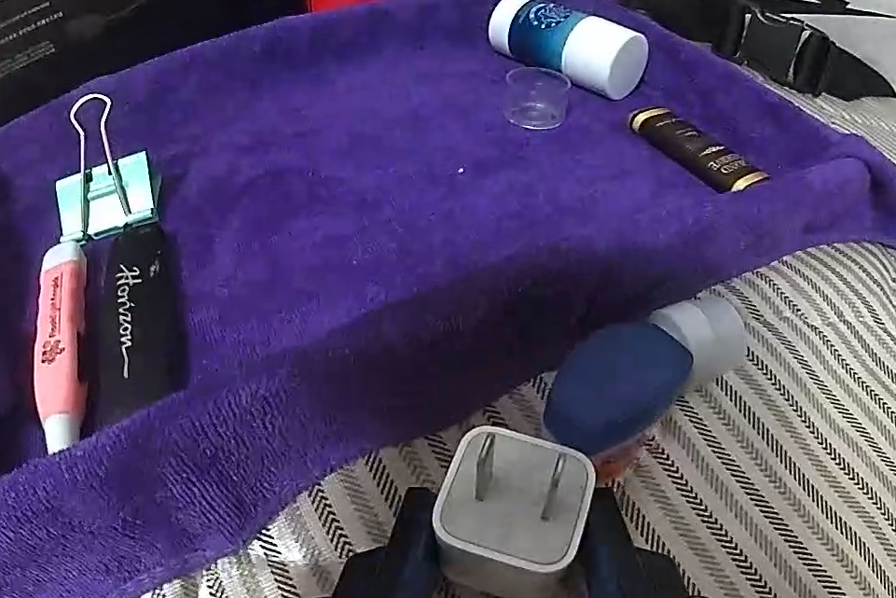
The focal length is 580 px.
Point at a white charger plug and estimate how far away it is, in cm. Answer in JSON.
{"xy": [514, 519], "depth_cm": 10.2}
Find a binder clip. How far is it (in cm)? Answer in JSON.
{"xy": [105, 187], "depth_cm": 16.7}
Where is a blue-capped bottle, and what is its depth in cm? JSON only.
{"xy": [635, 379], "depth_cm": 11.6}
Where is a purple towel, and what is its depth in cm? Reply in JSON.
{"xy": [351, 234], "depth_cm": 17.8}
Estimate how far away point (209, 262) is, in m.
0.166
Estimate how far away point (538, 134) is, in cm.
22.4
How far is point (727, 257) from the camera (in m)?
0.158
